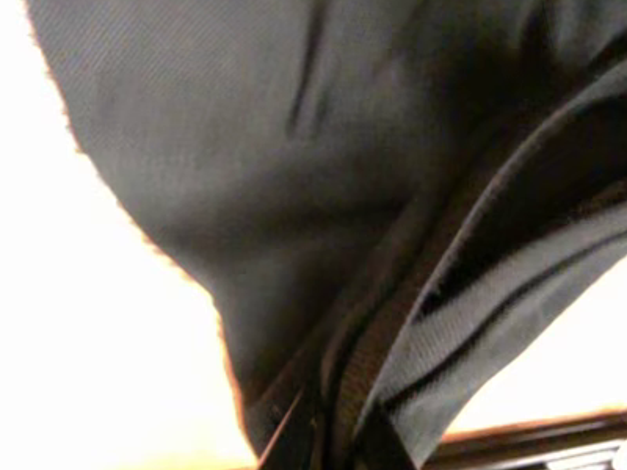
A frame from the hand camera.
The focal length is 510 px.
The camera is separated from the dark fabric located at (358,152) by 15.5 cm.
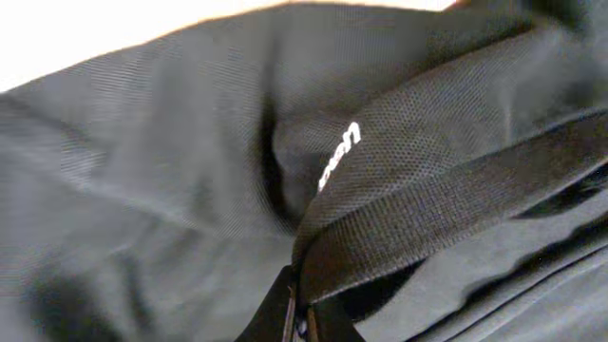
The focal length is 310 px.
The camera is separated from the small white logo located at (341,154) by 11.3 cm.
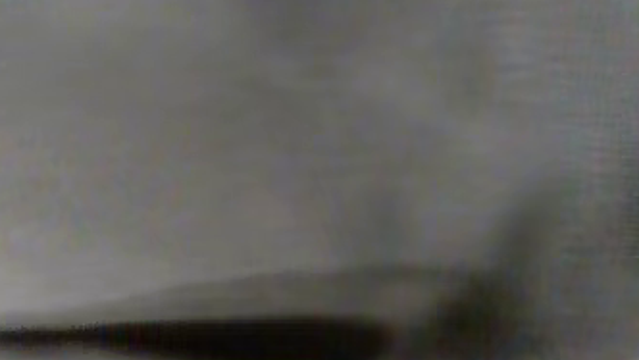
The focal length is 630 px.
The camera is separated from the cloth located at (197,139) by 11.4 cm.
